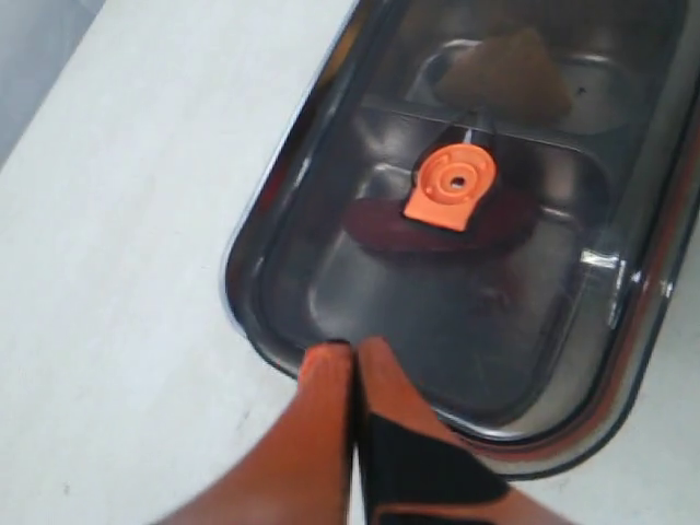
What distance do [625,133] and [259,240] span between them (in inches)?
6.39

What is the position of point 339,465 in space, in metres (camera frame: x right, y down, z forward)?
(-0.001, 0.030, 0.071)

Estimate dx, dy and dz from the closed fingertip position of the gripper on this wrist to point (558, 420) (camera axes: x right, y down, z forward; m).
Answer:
(0.064, 0.026, 0.052)

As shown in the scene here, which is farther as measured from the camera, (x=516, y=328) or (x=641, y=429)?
(x=516, y=328)

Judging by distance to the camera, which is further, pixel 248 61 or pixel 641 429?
pixel 248 61

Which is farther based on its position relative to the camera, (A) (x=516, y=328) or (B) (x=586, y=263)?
(A) (x=516, y=328)

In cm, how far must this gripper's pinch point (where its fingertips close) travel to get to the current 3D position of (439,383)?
14.3

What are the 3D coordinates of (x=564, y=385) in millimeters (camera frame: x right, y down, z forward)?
(69, 47, 174)

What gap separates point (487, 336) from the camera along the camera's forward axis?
0.25 meters

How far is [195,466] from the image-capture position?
290mm

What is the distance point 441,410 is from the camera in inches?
7.71

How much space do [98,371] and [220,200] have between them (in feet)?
0.43

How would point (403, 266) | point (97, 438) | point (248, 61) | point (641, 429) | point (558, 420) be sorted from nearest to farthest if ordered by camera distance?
point (558, 420), point (641, 429), point (403, 266), point (97, 438), point (248, 61)

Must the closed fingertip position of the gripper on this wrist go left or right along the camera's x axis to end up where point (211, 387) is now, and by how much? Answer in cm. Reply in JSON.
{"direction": "left", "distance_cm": 7.9}

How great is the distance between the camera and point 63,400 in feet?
1.13

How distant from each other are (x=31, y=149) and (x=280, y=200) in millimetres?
324

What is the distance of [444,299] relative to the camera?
0.871 feet

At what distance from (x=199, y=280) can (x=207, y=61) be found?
18.5 cm

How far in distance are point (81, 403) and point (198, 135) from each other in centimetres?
19.4

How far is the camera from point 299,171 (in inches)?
10.44

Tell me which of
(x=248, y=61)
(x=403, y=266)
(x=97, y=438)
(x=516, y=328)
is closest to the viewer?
(x=516, y=328)

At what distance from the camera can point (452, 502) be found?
0.203 ft

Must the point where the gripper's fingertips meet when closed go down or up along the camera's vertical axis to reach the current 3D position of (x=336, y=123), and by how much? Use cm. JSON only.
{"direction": "up", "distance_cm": 9.1}

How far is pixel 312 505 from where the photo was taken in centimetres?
6.1

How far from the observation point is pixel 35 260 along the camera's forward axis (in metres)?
0.41

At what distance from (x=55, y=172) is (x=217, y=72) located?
0.16 m

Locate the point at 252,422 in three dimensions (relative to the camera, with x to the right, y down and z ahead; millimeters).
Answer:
(-51, 98, 287)
